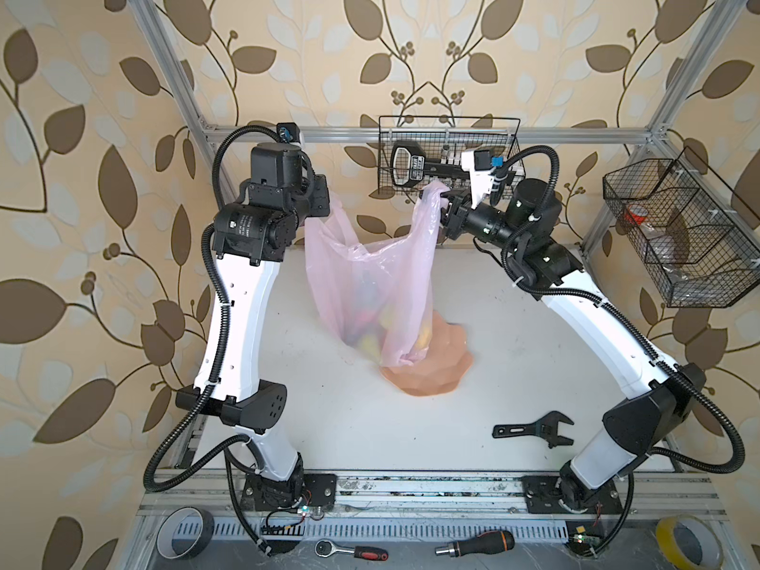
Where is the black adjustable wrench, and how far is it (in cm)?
(547, 425), 83.4 cm
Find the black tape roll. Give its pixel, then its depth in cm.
(182, 533), 71.7 cm
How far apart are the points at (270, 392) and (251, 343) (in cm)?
8.6
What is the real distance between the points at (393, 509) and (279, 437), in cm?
32.6
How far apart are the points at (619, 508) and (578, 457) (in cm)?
23.4
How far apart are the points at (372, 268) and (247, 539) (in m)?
0.604
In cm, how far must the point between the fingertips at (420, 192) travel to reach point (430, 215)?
5.3
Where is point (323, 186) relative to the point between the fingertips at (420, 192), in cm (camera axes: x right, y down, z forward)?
-16.3, 0.5, -5.7
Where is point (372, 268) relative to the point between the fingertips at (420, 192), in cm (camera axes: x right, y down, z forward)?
-9.2, 13.6, 6.6
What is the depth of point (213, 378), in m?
0.427
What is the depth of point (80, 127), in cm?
60.9
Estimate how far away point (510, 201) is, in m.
0.526
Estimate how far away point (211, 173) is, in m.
0.525
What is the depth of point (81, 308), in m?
0.605
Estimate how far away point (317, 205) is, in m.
0.589
